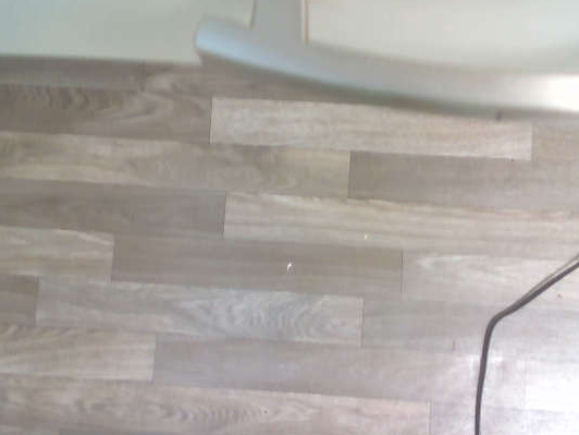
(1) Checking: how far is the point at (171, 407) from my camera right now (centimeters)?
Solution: 89.9 cm
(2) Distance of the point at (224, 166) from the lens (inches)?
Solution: 36.4 in
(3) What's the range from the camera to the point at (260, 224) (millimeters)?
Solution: 913 mm
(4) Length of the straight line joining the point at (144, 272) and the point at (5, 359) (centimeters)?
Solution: 22.0 cm
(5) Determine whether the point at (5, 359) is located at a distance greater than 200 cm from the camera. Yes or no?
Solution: no
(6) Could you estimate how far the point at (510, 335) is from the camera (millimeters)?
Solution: 879 mm
